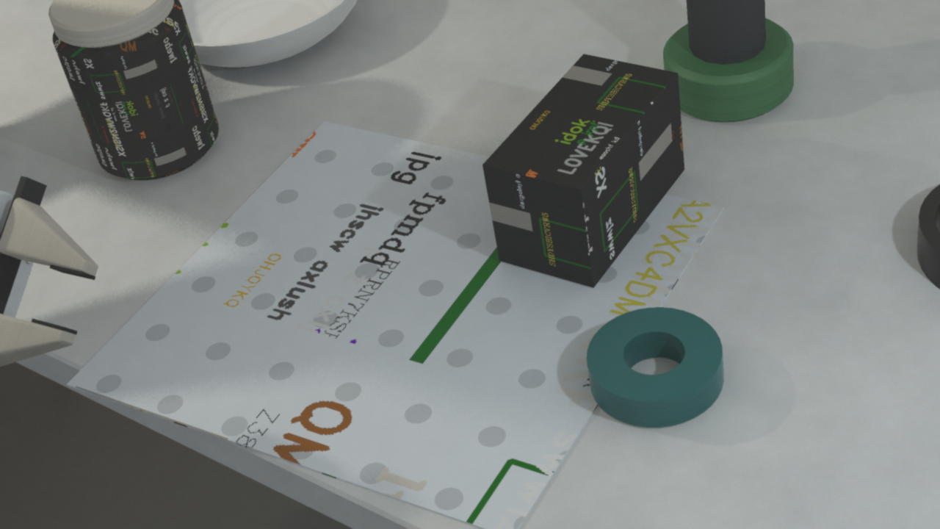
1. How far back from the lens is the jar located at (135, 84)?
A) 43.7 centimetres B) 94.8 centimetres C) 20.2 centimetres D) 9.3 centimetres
B
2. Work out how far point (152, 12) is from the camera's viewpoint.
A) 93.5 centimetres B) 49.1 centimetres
A
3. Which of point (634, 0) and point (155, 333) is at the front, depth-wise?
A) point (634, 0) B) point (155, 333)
B
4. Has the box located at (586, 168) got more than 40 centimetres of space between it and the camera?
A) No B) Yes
B
